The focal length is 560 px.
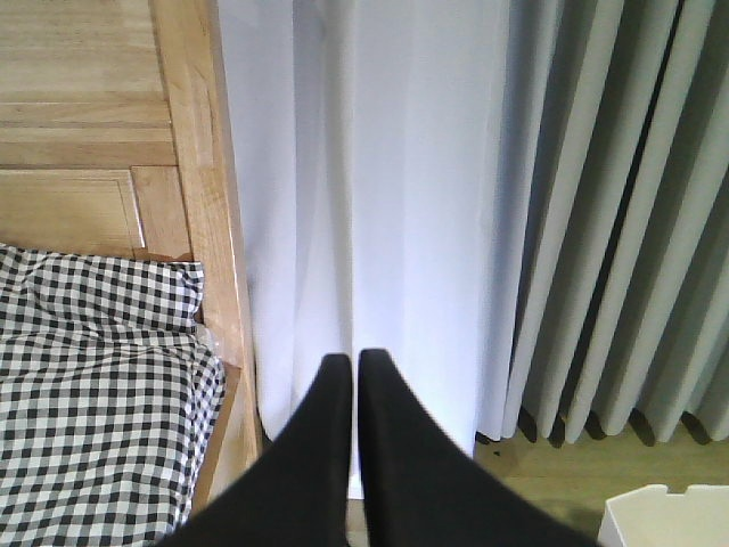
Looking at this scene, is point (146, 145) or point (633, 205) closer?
point (146, 145)

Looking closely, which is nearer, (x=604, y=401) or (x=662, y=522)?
(x=662, y=522)

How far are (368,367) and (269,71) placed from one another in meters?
0.795

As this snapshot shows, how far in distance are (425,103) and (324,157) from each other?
173mm

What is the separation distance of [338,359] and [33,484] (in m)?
0.612

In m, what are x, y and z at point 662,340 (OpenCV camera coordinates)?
(0.670, 0.195, 1.231)

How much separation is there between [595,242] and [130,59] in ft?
2.691

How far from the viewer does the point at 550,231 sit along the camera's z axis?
1020mm

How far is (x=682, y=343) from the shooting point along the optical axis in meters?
1.179

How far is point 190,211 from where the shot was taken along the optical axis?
2.586 feet

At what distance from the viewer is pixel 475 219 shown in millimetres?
899

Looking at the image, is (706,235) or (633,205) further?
(706,235)

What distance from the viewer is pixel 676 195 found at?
102.1cm

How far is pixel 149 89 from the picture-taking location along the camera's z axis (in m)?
0.716

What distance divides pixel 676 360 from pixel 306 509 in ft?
4.409

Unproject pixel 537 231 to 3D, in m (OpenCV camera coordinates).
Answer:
(0.340, -0.034, 1.041)

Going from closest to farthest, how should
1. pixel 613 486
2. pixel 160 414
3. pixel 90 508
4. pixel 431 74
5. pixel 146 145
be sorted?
pixel 90 508 → pixel 160 414 → pixel 146 145 → pixel 431 74 → pixel 613 486

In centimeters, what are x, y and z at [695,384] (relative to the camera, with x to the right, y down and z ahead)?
(71.8, 28.2, 119.2)

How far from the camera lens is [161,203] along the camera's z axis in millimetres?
792

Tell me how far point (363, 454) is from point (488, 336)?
1063 millimetres

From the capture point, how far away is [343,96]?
2.568 ft

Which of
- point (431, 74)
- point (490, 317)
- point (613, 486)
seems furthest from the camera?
point (613, 486)

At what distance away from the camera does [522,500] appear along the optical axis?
0.222 feet
